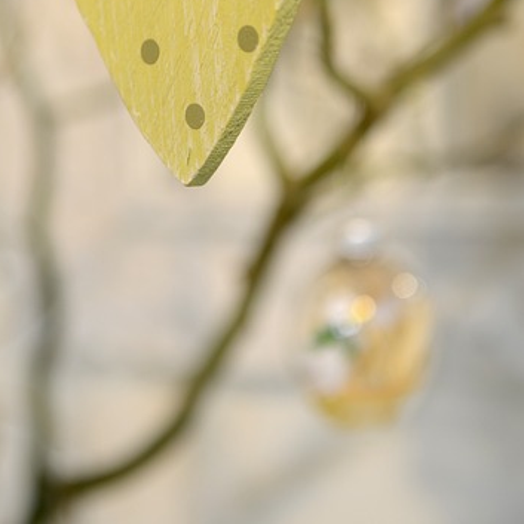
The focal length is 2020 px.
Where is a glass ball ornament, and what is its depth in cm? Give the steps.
Pixel: (364, 336)
Edges: (354, 425), (364, 224)
Size in the image = √((364 - 354)² + (425 - 224)²) = 201 px
Real size ≈ 6.0 cm
Depth = focal length · real size / size in the image = 2020 · 6.0 / 201 = 60.3 cm
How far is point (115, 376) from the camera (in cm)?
85.7
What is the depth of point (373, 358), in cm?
59.6
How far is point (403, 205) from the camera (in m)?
0.896
